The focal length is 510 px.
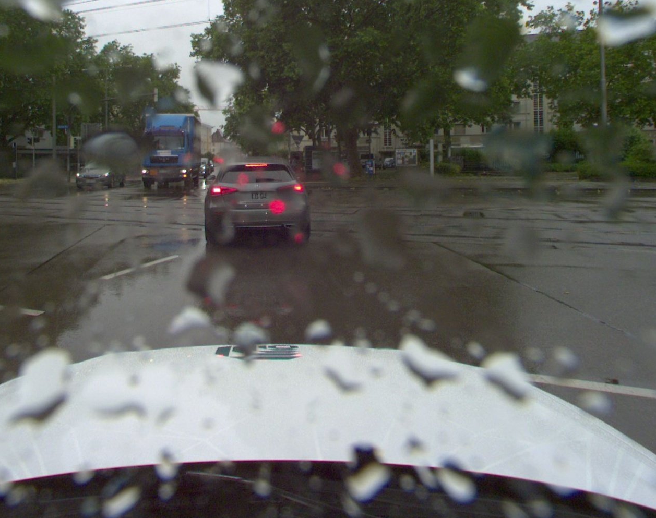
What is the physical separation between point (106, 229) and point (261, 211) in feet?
12.6

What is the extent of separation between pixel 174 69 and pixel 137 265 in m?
74.8

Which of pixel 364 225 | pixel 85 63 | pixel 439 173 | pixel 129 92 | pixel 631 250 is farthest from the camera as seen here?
pixel 129 92

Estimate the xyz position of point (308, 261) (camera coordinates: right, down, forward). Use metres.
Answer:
(-0.35, 0.02, 8.06)

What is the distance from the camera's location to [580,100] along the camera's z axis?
5285 centimetres

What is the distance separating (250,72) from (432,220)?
27095 mm

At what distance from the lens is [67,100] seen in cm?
4374

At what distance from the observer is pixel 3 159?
189 feet

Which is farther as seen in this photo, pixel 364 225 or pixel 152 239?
pixel 364 225

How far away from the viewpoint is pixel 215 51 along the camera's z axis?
29233mm

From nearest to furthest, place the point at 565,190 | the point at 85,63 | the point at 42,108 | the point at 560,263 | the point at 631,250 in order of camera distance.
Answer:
the point at 560,263 → the point at 631,250 → the point at 565,190 → the point at 42,108 → the point at 85,63

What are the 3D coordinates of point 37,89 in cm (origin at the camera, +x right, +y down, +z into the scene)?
(-2748, -1531, 4247)

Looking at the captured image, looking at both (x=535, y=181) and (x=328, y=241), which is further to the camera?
(x=535, y=181)

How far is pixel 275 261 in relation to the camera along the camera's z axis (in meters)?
8.01

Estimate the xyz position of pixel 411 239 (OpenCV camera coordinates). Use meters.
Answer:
(1.34, -0.35, 8.95)

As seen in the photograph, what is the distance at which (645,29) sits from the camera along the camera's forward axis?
47202 mm

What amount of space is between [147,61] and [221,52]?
46.6 m

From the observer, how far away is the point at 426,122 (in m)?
39.9

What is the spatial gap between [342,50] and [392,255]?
2374 cm

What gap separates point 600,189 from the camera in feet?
80.1

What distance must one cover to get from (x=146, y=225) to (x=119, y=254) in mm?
3009

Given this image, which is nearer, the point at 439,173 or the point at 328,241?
the point at 328,241

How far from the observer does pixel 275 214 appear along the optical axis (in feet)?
25.9
